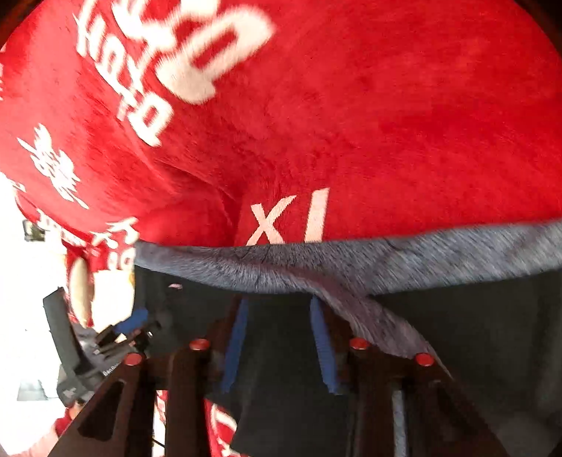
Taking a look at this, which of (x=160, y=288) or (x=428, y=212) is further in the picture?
(x=160, y=288)

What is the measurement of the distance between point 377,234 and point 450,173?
0.229ft

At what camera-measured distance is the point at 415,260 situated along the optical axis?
12.0 centimetres

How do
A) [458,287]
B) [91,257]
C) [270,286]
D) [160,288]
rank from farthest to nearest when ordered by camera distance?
[91,257] > [160,288] > [270,286] > [458,287]

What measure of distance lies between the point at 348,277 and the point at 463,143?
12.4 cm

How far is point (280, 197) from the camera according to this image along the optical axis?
0.207 meters

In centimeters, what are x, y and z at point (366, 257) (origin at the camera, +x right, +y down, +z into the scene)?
(5.4, 1.8, 13.6)

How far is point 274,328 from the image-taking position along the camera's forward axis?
5.73 inches

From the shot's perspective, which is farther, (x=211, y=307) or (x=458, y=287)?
(x=211, y=307)

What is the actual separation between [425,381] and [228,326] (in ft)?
0.260

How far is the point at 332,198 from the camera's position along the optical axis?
175mm

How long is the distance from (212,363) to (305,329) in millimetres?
79

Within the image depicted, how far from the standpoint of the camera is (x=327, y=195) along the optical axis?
0.584 ft

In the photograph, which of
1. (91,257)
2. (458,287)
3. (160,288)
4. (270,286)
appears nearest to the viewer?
(458,287)

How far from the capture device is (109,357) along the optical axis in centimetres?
13.7

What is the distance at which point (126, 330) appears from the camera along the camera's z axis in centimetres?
22.0

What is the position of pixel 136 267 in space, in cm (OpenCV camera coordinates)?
(-23.5, 6.1, 31.3)

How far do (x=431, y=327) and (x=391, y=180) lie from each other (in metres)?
0.104

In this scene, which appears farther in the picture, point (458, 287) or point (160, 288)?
point (160, 288)

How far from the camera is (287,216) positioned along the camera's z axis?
20.0 cm

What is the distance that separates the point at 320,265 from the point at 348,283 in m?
0.023

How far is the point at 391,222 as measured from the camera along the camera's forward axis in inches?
5.71

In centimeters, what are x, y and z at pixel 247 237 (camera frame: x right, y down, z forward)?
(-3.4, 0.9, 23.1)
